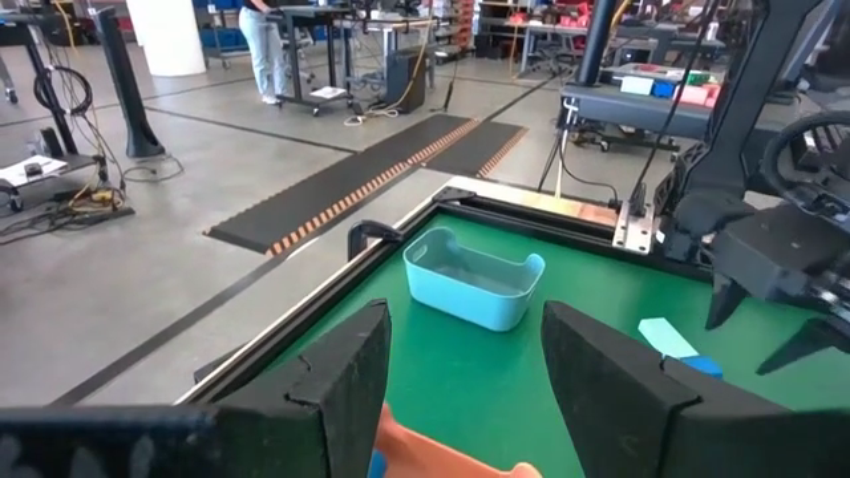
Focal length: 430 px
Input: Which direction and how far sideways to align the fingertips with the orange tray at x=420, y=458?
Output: The sideways correction needed to align the end effector with the orange tray is 1.7 cm to the left.
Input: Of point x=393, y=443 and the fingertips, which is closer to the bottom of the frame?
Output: Point x=393, y=443 is nearer the bottom of the frame than the fingertips.
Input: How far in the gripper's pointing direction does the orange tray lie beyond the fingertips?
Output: The gripper's remaining advance to be level with the orange tray is 15.3 cm.
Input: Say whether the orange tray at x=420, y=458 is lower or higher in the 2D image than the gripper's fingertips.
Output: The orange tray at x=420, y=458 is lower in the 2D image.
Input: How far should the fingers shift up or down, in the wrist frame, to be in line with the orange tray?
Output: In the gripper frame, the vertical correction needed to align with the orange tray is 21.0 cm down.
